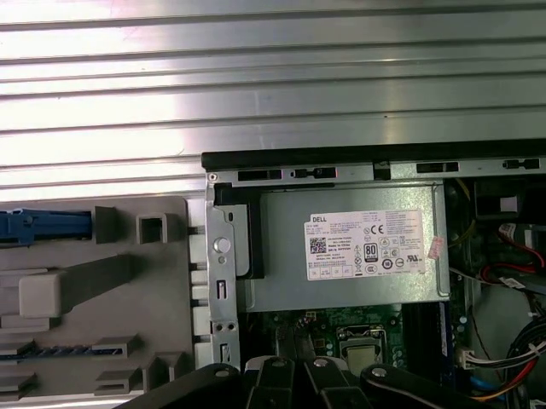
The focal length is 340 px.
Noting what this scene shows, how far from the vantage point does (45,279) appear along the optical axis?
22.6cm

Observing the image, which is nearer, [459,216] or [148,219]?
[148,219]

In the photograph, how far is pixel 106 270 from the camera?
12.18 inches

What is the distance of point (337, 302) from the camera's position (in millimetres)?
217

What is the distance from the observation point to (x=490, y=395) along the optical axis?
12.47 inches

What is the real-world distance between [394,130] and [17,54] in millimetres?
431

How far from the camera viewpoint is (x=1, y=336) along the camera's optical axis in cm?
35.3

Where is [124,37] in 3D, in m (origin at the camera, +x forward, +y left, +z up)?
(0.375, 0.167, 0.192)

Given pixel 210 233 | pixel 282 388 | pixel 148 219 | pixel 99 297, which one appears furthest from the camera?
pixel 99 297

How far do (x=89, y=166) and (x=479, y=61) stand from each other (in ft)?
1.50

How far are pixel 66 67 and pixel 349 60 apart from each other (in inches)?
12.50

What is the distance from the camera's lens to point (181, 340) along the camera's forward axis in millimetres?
363

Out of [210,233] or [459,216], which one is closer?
[210,233]

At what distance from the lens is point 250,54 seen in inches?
14.89

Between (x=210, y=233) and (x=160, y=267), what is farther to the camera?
(x=160, y=267)

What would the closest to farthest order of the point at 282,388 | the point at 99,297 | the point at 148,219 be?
the point at 282,388, the point at 148,219, the point at 99,297

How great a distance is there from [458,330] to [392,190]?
22.3 centimetres

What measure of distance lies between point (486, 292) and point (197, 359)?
1.064ft

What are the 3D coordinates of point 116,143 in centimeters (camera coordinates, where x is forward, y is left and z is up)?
(37.3, 17.4, 7.2)

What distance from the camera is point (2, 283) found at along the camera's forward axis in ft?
1.15

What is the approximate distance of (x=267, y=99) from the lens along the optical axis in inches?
14.87

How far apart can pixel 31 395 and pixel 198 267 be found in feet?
0.73

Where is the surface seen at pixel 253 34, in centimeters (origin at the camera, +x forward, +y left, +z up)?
(37.9, 2.2, 19.6)
